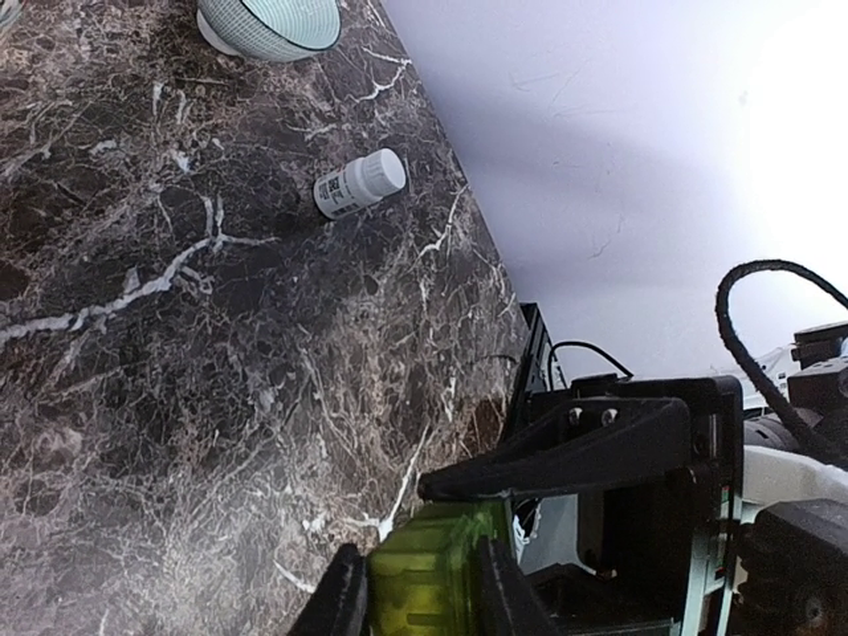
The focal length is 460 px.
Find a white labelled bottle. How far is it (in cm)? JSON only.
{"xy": [372, 178], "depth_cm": 28.0}
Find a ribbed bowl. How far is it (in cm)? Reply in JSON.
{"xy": [266, 29], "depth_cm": 20.2}
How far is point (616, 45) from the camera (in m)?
0.466
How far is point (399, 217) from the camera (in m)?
0.399
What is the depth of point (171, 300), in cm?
19.7
